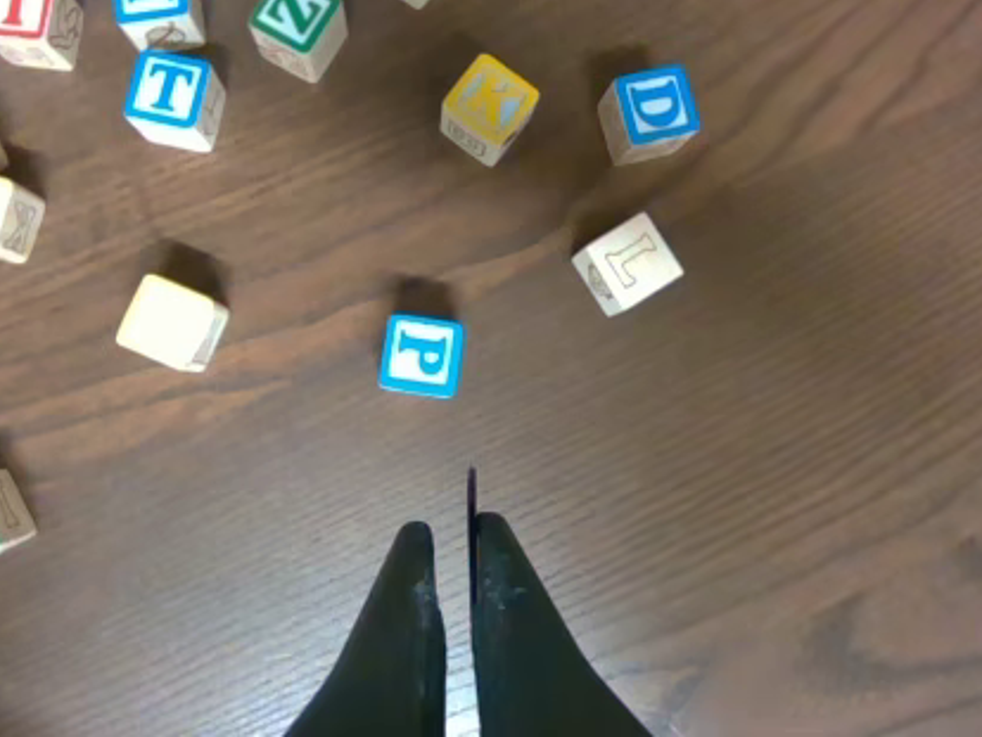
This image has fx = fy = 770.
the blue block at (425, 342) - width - 3.0 cm
